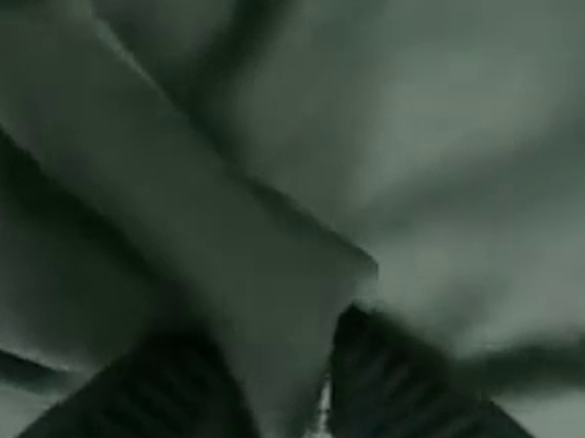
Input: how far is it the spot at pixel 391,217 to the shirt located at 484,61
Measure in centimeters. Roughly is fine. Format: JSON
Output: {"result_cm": 3}
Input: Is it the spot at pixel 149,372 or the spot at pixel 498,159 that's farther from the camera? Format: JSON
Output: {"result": "spot at pixel 498,159"}
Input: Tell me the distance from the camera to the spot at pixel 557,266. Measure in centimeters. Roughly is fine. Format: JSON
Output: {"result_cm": 15}
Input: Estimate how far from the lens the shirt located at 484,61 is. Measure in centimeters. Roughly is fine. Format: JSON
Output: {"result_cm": 14}
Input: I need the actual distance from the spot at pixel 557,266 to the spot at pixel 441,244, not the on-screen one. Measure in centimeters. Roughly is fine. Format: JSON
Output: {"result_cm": 2}
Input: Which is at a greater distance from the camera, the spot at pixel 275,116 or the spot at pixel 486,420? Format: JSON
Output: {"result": "spot at pixel 275,116"}
